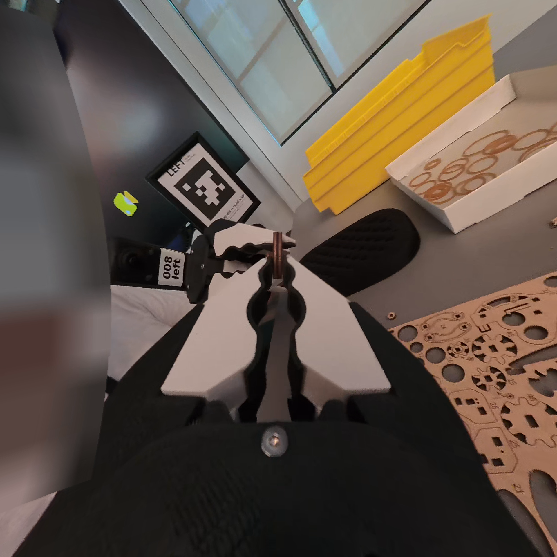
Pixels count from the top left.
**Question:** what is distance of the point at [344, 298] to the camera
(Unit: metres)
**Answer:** 0.098

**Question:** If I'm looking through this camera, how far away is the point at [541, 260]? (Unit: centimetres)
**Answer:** 16.9

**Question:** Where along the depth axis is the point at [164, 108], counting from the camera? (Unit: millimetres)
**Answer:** 1210

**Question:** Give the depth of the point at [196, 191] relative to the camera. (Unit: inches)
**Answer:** 30.7

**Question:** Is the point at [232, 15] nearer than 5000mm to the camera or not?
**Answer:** yes

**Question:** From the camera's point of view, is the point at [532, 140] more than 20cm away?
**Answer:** yes

